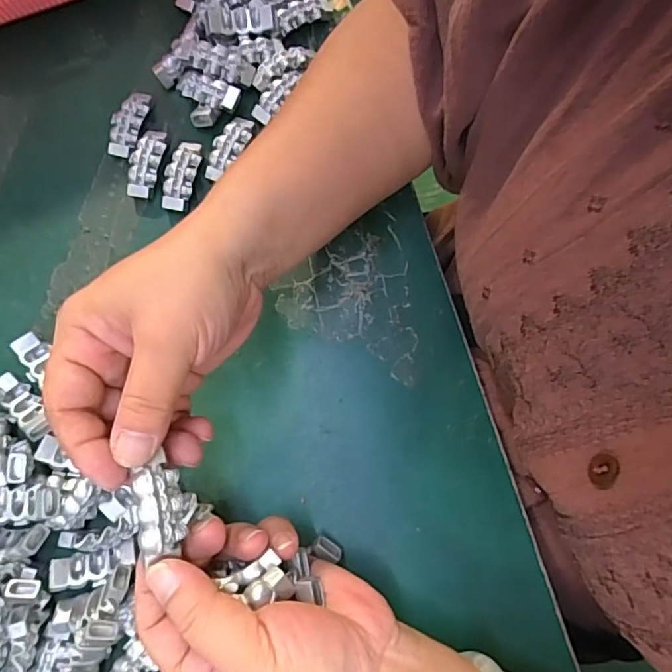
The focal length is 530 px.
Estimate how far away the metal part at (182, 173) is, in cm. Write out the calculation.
Edge pixels: (190, 142), (169, 211)
Real span ≈ 4.6 cm
Apparent span = √((190 − 169)² + (211 − 142)²) = 72 px
Depth = focal length × real span ÷ apparent span = 530 × 4.6 ÷ 72 = 33.9 cm
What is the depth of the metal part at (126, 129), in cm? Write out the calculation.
Edge pixels: (139, 92), (112, 156)
Real span ≈ 4.6 cm
Apparent span = √((139 − 112)² + (156 − 92)²) = 69 px
Depth = focal length × real span ÷ apparent span = 530 × 4.6 ÷ 69 = 35.3 cm
